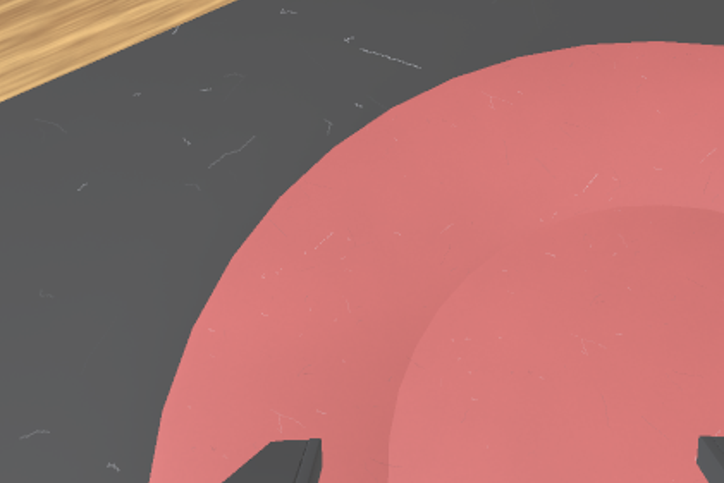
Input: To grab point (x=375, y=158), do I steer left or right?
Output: left
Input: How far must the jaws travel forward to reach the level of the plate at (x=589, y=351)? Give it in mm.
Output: 57 mm
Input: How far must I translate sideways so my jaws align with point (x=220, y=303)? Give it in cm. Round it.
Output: 6 cm to the left
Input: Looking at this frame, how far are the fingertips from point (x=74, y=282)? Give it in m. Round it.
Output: 0.14 m
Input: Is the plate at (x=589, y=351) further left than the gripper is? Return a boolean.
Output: false
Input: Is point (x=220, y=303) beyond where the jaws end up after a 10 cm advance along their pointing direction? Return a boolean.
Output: false
